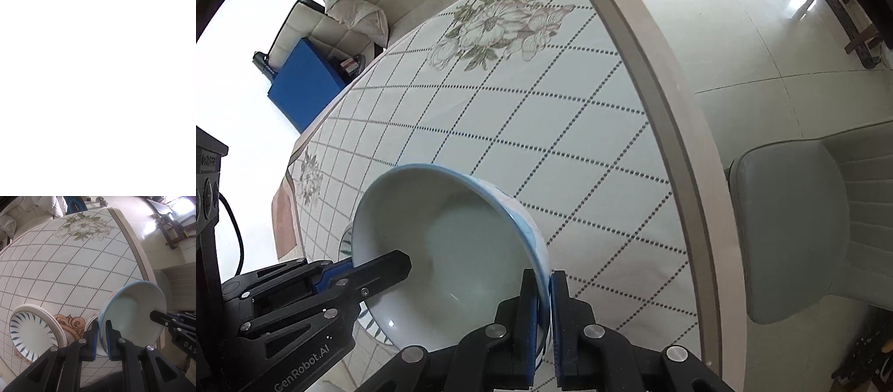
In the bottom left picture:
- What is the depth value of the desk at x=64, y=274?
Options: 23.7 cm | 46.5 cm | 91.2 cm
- 23.7 cm
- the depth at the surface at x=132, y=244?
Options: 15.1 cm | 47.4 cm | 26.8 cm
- 26.8 cm
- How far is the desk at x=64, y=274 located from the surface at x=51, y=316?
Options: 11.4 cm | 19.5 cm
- 11.4 cm
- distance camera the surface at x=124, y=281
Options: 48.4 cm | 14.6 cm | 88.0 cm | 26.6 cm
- 26.6 cm
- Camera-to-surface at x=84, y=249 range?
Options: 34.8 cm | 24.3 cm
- 24.3 cm
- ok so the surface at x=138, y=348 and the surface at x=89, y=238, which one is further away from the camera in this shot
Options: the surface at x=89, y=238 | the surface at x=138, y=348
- the surface at x=89, y=238
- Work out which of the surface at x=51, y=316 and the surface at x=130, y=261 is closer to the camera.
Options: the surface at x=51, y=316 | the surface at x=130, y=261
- the surface at x=51, y=316
